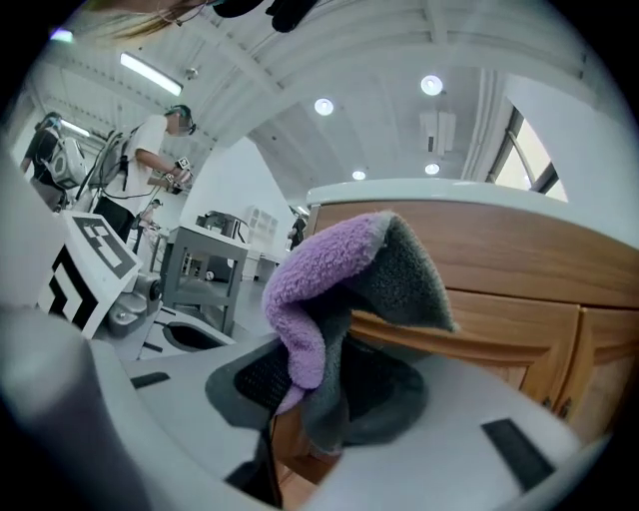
the spot at pixel <267, 383> depth from viewpoint ... 0.063 m
larger camera distance the spot at pixel <205, 317> or the spot at pixel <236, 191> ... The spot at pixel <236, 191>
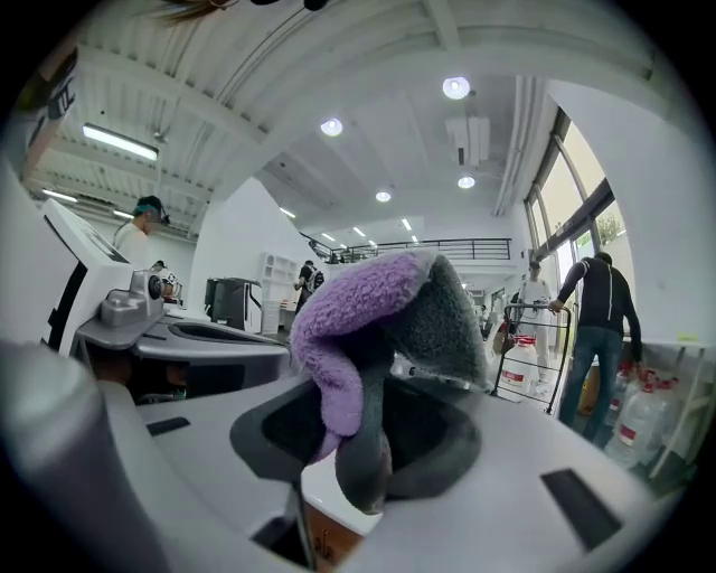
the spot at pixel <401, 241> depth from viewpoint ... 6.233 m
larger camera distance the spot at pixel <253, 256> or the spot at pixel <233, 383> ... The spot at pixel <253, 256>
